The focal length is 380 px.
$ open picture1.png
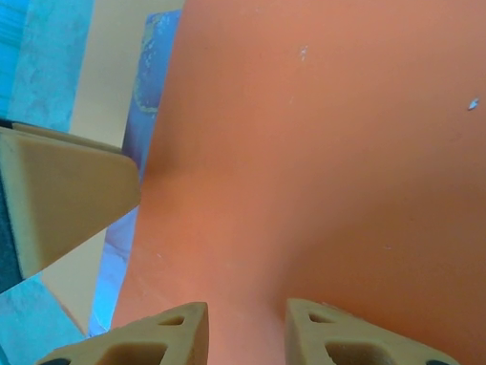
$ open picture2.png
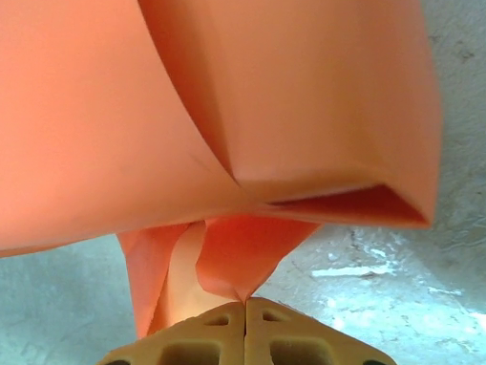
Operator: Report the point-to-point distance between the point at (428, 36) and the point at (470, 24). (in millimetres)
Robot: 9
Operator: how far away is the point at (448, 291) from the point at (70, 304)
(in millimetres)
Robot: 207
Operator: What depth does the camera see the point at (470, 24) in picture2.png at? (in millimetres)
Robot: 89
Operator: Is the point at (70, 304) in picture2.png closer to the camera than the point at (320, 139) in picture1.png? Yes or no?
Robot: No
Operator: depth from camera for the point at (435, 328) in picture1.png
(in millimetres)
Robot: 73
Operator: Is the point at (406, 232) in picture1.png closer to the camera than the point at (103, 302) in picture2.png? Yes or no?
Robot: Yes
